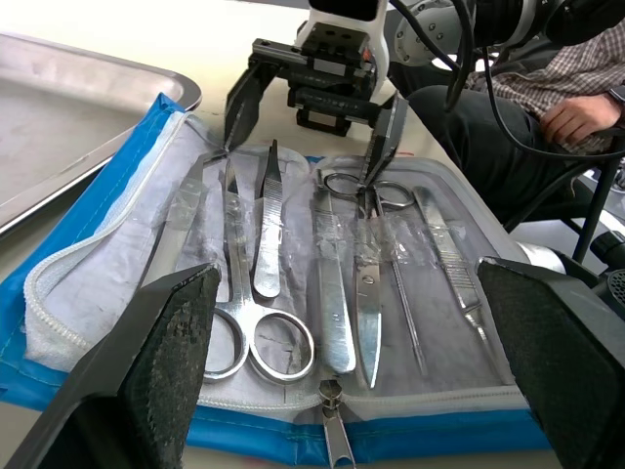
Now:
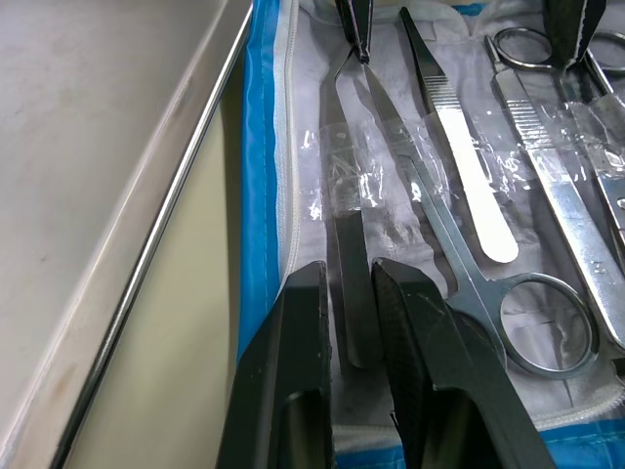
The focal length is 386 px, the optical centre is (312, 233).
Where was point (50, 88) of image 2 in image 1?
out of view
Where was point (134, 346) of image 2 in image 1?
out of view
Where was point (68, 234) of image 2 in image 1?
out of view
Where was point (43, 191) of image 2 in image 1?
out of view
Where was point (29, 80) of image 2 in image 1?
out of view
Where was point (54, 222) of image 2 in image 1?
out of view
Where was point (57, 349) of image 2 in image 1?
out of view
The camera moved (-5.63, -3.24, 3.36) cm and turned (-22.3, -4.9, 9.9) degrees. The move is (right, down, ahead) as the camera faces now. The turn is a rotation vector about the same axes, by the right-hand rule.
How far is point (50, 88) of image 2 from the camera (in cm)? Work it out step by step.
In image 1: out of view, so can't triangulate
Depth ≈ 15.9 cm
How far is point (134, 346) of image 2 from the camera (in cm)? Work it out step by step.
In image 1: out of view, so can't triangulate
Depth ≈ 10.1 cm
